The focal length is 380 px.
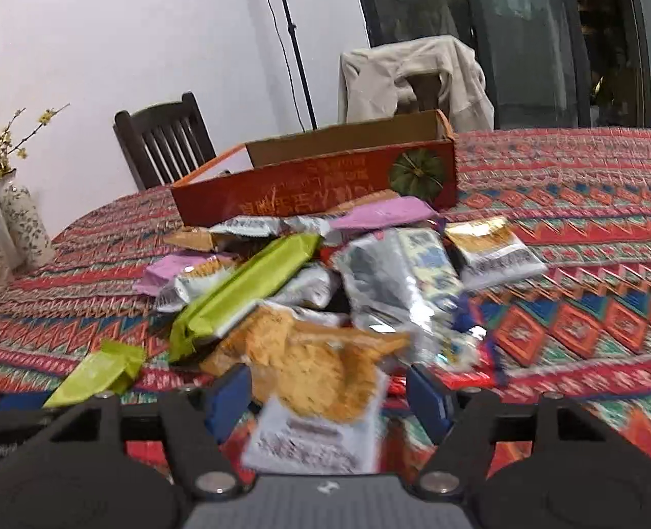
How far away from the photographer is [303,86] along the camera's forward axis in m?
1.651

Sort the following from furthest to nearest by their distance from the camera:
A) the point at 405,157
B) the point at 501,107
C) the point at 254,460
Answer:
the point at 501,107 > the point at 405,157 > the point at 254,460

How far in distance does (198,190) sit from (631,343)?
0.421m

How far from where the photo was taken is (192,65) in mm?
1228

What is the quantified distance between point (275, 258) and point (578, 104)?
210.2 centimetres

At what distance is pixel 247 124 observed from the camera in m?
1.653

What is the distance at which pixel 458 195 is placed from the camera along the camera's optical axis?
383mm

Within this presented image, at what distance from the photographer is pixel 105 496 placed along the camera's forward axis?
0.044m

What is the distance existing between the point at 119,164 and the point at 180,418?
103.7 centimetres

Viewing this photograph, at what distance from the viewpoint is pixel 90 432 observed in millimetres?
70

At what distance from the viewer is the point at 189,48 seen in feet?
3.950

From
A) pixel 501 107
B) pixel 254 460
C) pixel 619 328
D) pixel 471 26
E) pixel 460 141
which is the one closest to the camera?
pixel 254 460

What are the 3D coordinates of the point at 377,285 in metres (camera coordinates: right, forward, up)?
(0.029, 0.208, -0.011)

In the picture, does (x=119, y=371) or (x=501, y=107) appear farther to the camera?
(x=501, y=107)

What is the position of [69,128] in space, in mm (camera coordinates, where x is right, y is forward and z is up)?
(-625, 729, 338)

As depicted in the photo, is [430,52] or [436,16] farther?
[436,16]

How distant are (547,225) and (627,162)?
0.271 metres

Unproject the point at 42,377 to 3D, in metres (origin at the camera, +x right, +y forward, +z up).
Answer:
(-0.247, 0.250, -0.094)

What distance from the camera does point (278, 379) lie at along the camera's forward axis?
158 mm

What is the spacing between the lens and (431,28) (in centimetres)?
168.2

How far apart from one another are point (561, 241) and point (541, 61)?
6.655 feet

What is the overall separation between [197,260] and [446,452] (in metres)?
0.305
